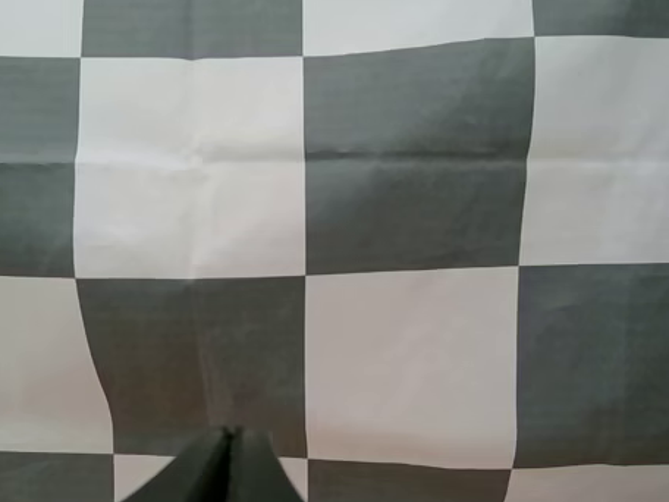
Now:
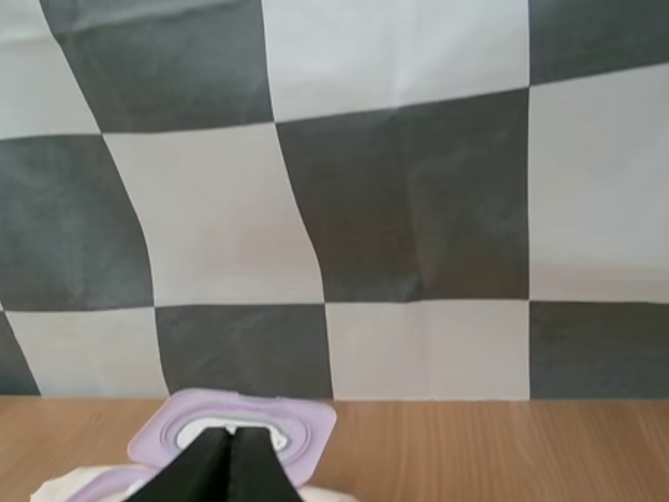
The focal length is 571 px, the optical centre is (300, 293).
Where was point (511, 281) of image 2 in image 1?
[291, 440]
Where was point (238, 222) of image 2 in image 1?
[28, 368]
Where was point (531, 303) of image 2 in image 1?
[310, 461]
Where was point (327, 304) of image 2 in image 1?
[116, 455]
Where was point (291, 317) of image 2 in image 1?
[76, 468]
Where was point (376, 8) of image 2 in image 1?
[180, 192]
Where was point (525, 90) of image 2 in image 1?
[302, 278]
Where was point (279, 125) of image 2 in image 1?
[79, 281]
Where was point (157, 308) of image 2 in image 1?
out of view
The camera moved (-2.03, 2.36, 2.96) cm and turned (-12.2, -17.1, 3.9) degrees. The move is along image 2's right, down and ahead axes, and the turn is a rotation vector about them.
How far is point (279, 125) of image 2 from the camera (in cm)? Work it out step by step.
Same point in image 1: (79, 281)
Lens distortion: small
With the camera's turn undone = (79, 281) rotated by (12.2, 17.1, -3.9) degrees = (253, 170)
Disparity in y = 170 − 125 = 45 px
Pixels from centre = 170 − 293 = -123 px
Depth = (focal length × move down − pixels from centre × move ahead) ÷ disparity = (571 × 2.36 − (-123) × 2.96) ÷ 45 = (1347.56 − (-364.08)) ÷ 45 = 1711.64 ÷ 45 = 38.0 cm
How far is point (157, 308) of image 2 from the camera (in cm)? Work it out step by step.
Same point in image 1: out of view, so can't triangulate
Depth by eye ≈ 49.4 cm
